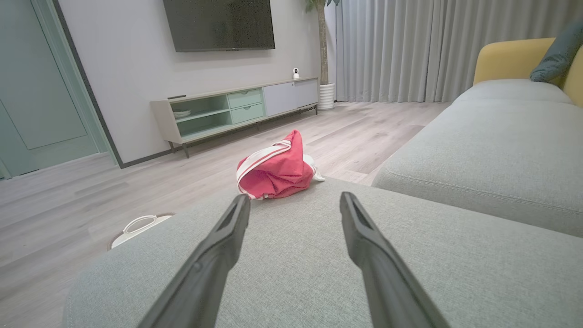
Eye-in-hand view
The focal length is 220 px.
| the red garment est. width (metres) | 0.13 |
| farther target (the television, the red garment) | television |
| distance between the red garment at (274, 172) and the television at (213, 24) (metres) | 2.43 |
